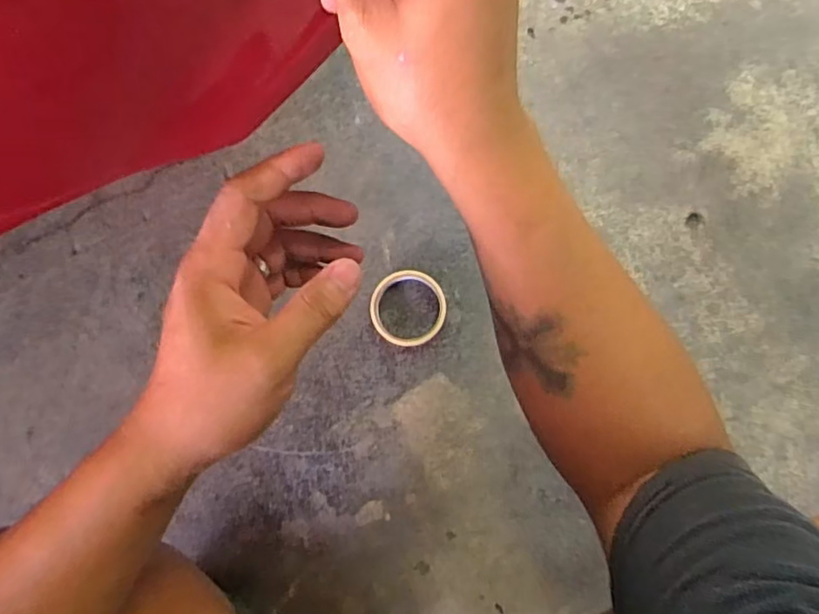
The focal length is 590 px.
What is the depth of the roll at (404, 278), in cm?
71.7
